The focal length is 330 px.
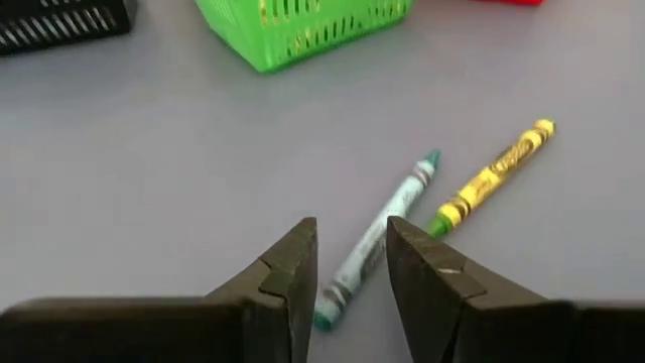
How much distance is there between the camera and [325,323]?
105 millimetres

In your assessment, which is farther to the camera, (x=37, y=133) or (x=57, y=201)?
(x=37, y=133)

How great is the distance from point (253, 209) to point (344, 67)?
4.66 inches

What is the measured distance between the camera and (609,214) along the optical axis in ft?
0.41

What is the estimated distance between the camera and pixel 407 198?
0.13 meters

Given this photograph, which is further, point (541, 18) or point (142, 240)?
point (541, 18)

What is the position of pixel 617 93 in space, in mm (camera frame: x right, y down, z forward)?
(157, -46, 174)

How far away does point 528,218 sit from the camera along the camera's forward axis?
0.419 feet

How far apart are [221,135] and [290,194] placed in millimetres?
58

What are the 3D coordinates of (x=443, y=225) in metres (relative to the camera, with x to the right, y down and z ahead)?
(0.046, 0.017, 0.123)

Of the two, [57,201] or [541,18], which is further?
[541,18]

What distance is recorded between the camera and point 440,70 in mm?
200

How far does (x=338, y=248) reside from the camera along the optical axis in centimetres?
12.6

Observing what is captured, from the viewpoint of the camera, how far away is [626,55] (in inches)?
7.71

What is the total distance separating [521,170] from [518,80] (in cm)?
7.4

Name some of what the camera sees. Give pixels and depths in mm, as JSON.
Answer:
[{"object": "teal crayon", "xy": [375, 242], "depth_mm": 123}, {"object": "yellow crayon", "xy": [495, 173], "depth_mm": 135}]

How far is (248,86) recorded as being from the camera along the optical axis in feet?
0.67

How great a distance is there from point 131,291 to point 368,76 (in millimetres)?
166
